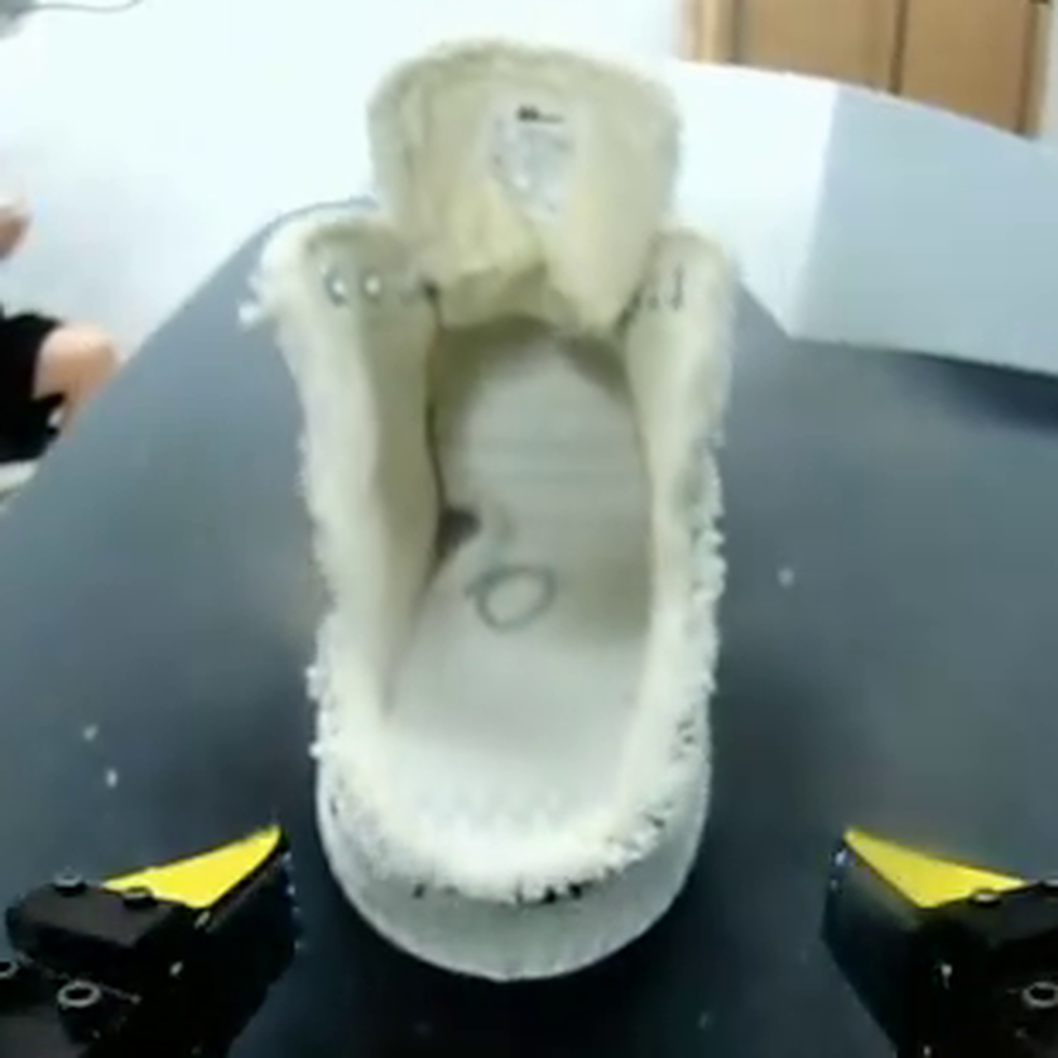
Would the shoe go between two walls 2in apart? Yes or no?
No
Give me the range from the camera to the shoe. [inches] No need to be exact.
The range from the camera to the shoe is 8in.
